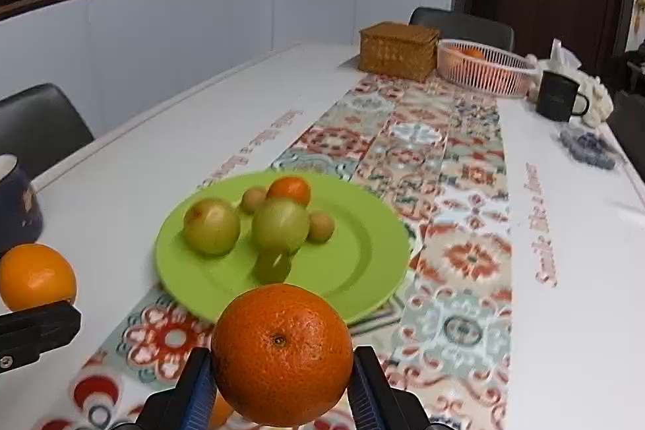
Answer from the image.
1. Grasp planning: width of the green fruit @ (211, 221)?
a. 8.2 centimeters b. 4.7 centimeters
b. 4.7 centimeters
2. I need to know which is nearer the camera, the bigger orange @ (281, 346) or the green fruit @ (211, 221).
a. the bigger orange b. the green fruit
a. the bigger orange
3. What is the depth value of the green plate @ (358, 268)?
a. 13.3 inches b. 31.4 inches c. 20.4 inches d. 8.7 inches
a. 13.3 inches
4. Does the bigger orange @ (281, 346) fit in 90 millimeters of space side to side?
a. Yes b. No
a. Yes
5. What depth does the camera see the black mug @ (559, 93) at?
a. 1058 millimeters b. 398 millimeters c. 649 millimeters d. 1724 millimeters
c. 649 millimeters
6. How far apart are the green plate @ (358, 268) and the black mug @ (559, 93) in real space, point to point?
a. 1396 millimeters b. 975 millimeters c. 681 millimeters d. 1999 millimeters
c. 681 millimeters
